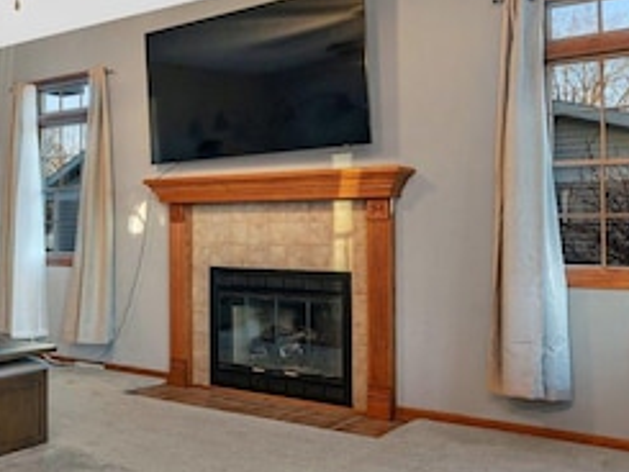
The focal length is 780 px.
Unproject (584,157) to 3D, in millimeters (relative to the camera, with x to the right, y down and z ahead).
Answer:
(1272, -388, 4333)

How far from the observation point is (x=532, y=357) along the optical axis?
4.16 m

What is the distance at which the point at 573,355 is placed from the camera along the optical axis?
425 centimetres

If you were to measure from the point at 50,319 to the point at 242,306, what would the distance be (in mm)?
1827

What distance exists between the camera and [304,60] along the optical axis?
481 cm

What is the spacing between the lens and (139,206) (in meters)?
5.51

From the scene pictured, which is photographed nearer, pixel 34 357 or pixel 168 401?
pixel 34 357

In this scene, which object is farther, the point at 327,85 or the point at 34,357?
the point at 327,85

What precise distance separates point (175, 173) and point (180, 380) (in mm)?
1439

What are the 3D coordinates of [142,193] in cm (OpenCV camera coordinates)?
(-125, -31, 552)

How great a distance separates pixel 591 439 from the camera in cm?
418

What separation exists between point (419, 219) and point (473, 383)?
93cm

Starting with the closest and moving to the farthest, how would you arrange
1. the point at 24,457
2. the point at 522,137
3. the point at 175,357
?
the point at 24,457
the point at 522,137
the point at 175,357

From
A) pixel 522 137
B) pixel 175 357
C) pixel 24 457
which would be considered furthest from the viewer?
pixel 175 357

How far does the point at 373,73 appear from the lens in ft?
15.5

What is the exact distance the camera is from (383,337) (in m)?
4.60

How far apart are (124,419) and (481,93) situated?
2571 mm

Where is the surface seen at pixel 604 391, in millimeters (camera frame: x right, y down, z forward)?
(1321, 747, 4184)

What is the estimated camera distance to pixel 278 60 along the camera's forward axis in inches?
192

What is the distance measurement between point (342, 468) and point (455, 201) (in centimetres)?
168

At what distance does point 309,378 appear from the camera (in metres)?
4.82

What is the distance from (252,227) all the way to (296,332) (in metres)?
0.72
